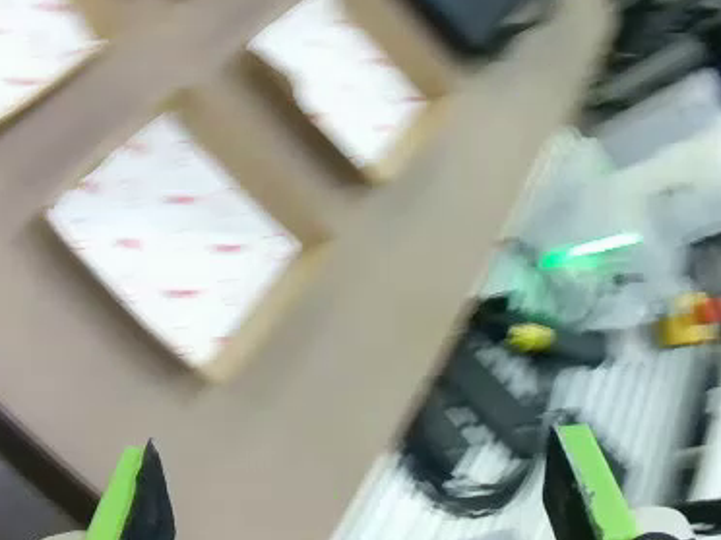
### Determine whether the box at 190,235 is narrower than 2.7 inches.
No.

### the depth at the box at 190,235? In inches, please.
17.1 inches.

